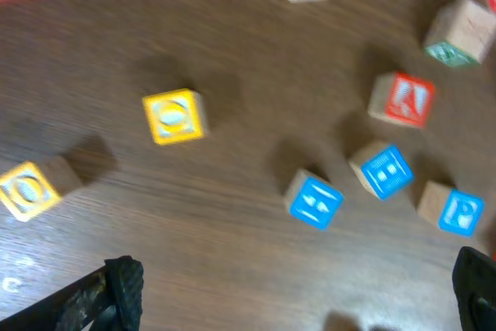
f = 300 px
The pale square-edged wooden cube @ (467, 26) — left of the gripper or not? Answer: No.
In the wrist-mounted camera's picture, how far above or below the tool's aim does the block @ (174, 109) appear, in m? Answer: 0.02 m up.
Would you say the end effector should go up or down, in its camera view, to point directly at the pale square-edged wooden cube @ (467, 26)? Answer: Up.
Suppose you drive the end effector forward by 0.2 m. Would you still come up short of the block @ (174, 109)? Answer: No.
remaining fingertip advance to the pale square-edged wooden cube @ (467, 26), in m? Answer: Approx. 0.15 m.
